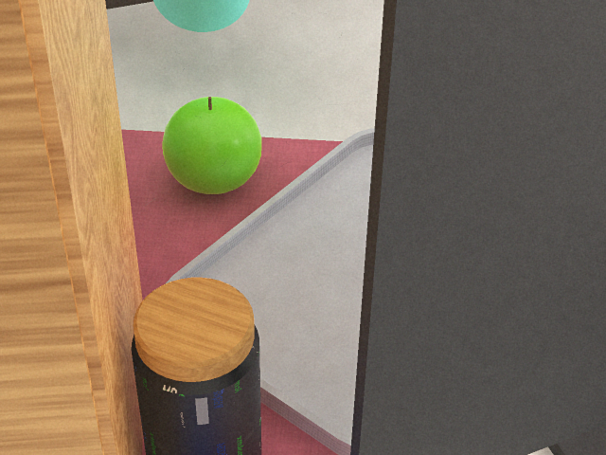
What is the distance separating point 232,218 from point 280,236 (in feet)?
0.137

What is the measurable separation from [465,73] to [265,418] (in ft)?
1.189

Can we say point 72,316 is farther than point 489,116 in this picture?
Yes

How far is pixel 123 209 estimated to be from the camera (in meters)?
0.628

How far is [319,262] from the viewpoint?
781 mm

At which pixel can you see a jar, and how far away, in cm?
(198, 370), 54.3 cm

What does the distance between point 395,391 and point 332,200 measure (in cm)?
35.5

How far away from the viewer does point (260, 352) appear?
721mm

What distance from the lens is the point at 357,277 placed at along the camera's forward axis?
0.771 m

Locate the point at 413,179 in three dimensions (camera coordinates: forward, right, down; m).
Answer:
(0.400, 0.040, -0.017)

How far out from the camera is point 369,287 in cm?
43.4

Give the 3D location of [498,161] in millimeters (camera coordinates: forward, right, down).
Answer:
(413, 72, -24)

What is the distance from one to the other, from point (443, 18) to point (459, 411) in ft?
0.739

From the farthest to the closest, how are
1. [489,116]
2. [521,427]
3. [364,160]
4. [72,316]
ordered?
[364,160]
[521,427]
[72,316]
[489,116]

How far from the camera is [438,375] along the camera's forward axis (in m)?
0.492

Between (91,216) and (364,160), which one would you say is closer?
(91,216)

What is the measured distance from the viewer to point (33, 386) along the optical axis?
0.462 meters

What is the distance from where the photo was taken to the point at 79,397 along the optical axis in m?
0.470
